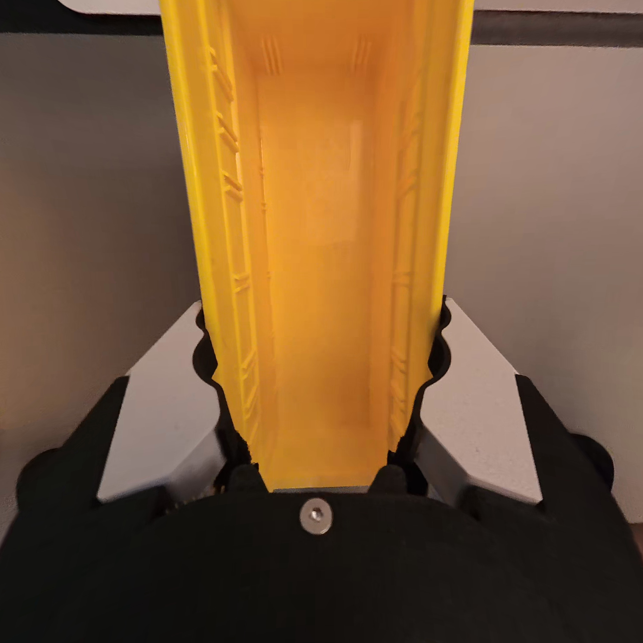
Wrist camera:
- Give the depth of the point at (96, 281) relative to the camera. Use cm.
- Close to 26.6 cm.
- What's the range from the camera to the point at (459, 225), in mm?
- About 263 mm from the camera.
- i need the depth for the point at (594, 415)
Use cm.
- It's about 31.0 cm away.
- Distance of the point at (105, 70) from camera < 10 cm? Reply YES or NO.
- NO
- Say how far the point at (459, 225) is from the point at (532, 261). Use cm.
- About 8.3 cm, straight-line.
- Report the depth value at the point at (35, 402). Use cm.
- The depth is 29.1 cm.
